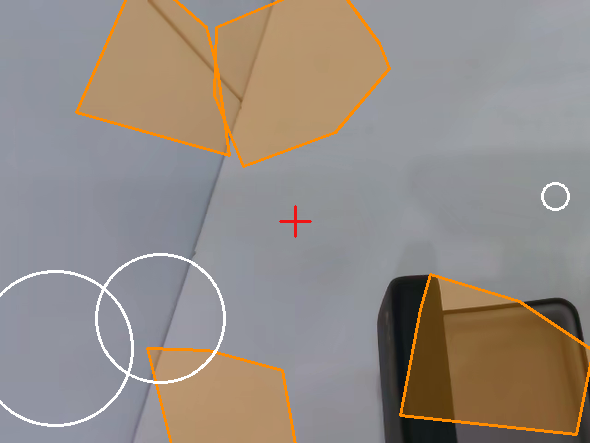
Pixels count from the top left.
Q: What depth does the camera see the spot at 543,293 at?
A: Maybe 295 mm.
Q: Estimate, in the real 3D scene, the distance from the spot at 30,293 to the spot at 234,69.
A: That's roughly 242 mm.
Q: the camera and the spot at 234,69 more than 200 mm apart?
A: Yes.
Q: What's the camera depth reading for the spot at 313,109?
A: About 436 mm.
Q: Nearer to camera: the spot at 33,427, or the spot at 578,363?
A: Closer: the spot at 578,363
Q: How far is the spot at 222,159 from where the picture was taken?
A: Looks like 452 mm.
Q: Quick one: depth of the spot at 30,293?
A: It's roughly 309 mm from the lens.
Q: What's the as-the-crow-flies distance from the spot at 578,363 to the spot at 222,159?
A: Straight line: 289 mm.
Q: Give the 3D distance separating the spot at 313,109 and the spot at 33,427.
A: Just about 285 mm.
